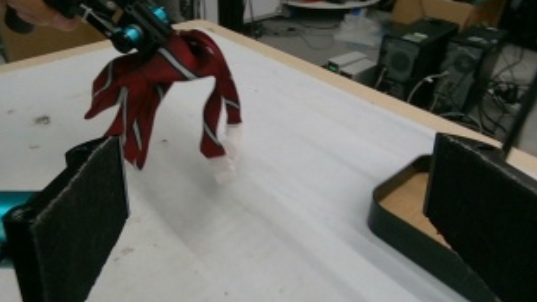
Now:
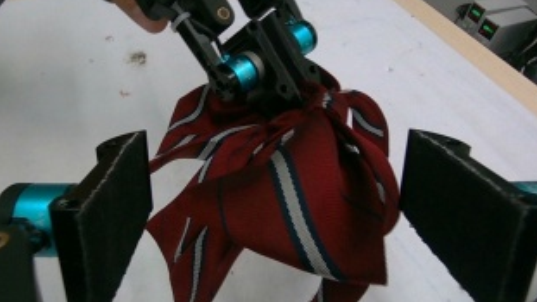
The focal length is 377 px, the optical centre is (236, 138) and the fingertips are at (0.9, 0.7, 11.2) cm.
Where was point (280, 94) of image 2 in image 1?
[155, 41]
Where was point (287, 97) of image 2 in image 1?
[159, 42]
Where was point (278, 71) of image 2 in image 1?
[151, 30]
